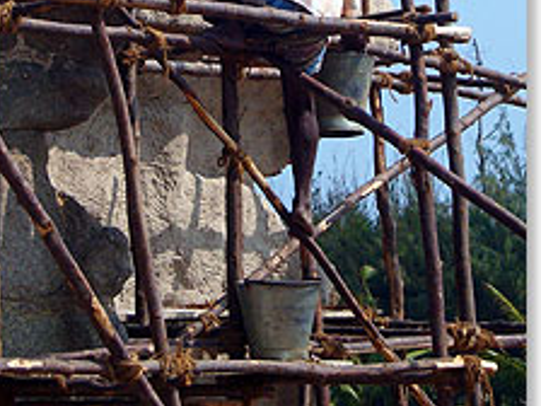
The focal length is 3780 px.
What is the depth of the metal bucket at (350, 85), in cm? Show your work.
Opposite edges: (350, 50), (336, 138)
True size ≈ 32.1 cm
Size in the image = √((350 − 336)² + (138 − 50)²) = 89 px
Distance = focal length × true size / size in the image = 3780 × 32.1 / 89 = 1363.3 cm
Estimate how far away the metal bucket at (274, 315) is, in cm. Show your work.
Opposite edges: (237, 293), (321, 293)
True size ≈ 26.7 cm
Size in the image = 321 − 237 = 84 px
Distance = focal length × true size / size in the image = 3780 × 26.7 / 84 = 1201.5 cm
